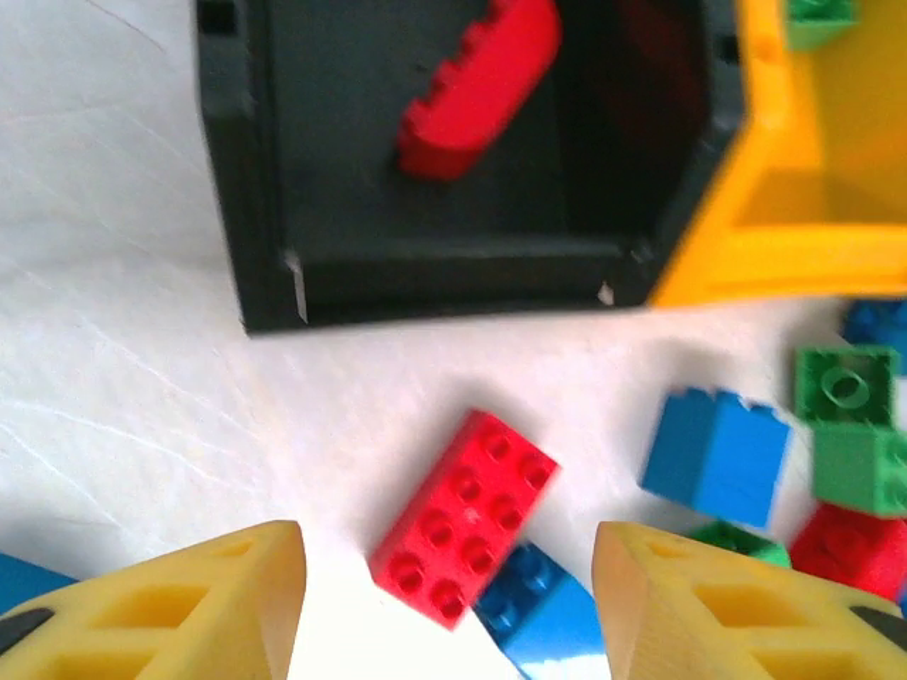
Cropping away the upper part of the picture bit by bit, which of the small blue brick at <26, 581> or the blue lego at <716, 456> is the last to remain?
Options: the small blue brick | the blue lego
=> the small blue brick
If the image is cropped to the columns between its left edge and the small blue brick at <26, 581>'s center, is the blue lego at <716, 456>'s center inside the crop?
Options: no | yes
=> no
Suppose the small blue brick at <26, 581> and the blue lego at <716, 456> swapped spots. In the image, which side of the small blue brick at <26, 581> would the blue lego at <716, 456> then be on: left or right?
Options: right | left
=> left
